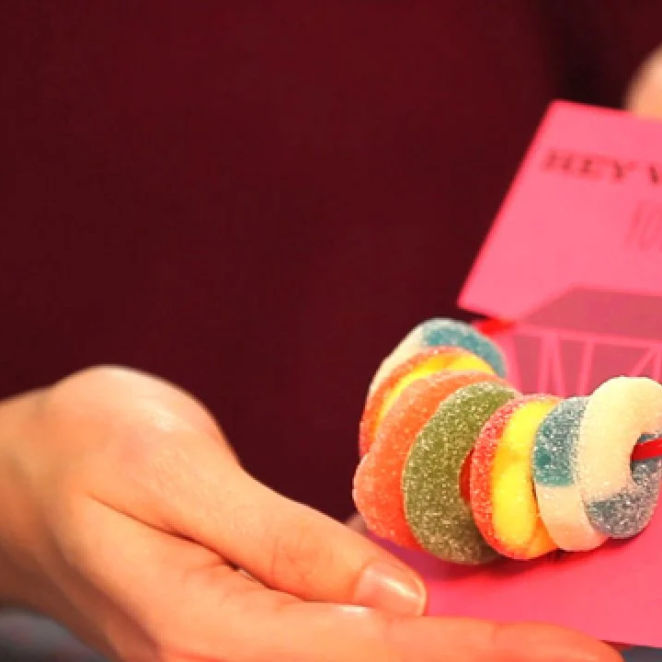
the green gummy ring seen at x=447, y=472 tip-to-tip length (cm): 3
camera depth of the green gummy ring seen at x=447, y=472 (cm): 33
